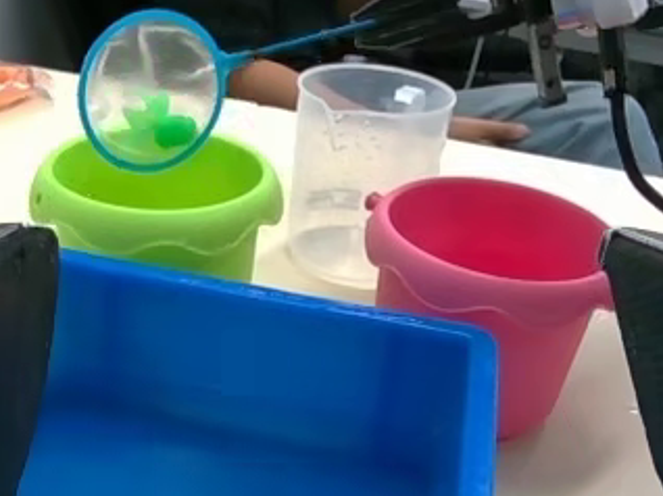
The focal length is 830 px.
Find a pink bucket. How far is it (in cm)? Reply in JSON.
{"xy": [499, 255], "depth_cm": 41.2}
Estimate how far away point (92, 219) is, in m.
0.346
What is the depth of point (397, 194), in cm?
37.0
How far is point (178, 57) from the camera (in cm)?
38.0
